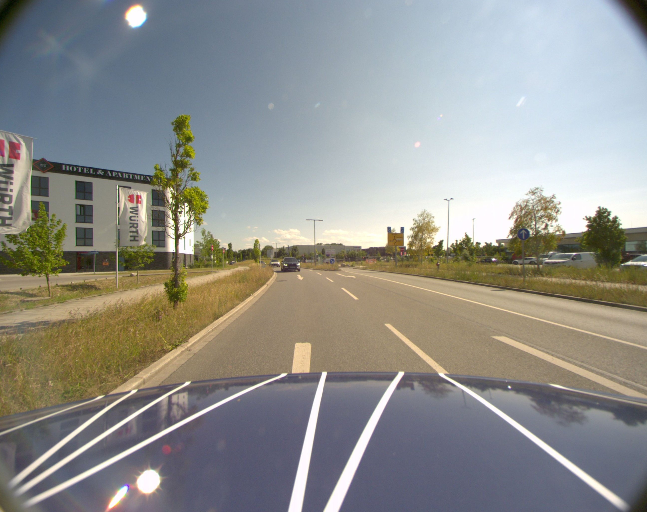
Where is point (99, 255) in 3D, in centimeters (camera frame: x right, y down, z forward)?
(-3157, -38, 3181)

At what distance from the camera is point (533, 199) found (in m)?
17.0

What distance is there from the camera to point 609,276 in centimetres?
1181

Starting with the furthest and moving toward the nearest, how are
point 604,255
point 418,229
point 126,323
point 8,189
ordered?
1. point 418,229
2. point 604,255
3. point 8,189
4. point 126,323

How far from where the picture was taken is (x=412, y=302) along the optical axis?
308 inches

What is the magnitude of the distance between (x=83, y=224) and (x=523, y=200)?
49830 millimetres

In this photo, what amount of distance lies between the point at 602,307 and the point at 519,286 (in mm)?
2922

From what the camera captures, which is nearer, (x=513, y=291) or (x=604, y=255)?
(x=513, y=291)

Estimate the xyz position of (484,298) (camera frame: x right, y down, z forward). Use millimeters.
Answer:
(6053, 1505, 8602)

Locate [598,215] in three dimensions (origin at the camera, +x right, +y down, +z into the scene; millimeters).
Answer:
(20770, -3231, 17219)

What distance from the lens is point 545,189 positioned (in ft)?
54.2

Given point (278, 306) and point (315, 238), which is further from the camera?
point (315, 238)

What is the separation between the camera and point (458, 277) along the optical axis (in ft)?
47.0

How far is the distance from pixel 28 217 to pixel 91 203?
102 feet

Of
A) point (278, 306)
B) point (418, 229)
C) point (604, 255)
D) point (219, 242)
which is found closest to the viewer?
point (278, 306)

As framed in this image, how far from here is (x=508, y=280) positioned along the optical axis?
12.4 metres

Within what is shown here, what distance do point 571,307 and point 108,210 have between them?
154 ft

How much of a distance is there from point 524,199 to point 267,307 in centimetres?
2013

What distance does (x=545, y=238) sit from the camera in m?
15.5

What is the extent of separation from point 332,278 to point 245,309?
381 inches

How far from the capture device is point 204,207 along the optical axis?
6.48 meters

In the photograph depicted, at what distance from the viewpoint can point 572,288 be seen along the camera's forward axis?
9.49m
